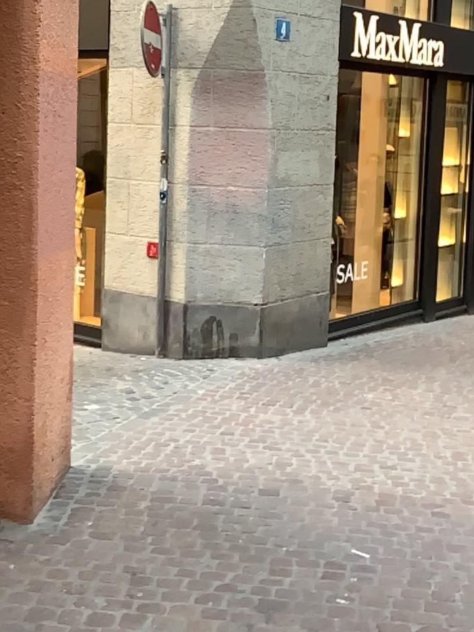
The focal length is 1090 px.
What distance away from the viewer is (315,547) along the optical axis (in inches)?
167

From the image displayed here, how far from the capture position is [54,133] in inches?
178

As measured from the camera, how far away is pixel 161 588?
3.76m

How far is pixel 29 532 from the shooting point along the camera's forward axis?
424cm

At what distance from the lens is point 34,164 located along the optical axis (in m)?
4.32

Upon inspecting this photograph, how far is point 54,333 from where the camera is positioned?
4.79 m

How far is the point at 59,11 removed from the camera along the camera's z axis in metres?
4.34
